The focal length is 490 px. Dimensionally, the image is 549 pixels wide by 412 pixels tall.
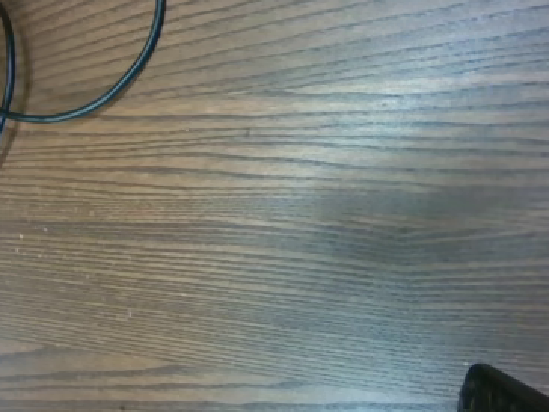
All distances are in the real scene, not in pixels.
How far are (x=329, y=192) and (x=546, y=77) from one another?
0.11m

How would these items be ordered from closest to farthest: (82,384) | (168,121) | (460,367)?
(460,367), (168,121), (82,384)

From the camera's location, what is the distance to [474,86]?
0.776 ft

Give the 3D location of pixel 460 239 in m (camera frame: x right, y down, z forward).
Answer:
(0.089, 0.016, 0.248)

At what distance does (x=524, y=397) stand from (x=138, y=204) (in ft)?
0.82

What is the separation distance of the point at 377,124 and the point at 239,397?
178 millimetres

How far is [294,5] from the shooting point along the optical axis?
0.25m

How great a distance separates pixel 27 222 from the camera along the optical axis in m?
0.32

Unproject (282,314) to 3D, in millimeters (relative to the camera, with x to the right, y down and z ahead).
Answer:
(4, 62, 279)

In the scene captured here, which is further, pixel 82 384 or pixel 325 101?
pixel 82 384

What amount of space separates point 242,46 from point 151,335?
7.28 inches

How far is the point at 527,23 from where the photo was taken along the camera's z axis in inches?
8.95

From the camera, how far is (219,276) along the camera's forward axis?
28.7cm

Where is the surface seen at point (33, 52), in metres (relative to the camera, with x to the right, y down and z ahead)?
(-0.156, -0.100, 0.301)

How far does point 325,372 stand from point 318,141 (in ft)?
0.42

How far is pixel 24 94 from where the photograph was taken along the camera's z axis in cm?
30.8

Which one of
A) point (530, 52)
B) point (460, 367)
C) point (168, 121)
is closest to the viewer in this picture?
point (530, 52)

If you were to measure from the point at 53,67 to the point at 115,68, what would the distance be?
4.7cm

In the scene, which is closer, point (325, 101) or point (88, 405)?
point (325, 101)

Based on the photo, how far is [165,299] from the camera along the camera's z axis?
0.984 ft

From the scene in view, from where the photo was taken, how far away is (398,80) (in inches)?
9.65

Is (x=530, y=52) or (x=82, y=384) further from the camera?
(x=82, y=384)

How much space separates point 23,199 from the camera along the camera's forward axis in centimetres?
32.1
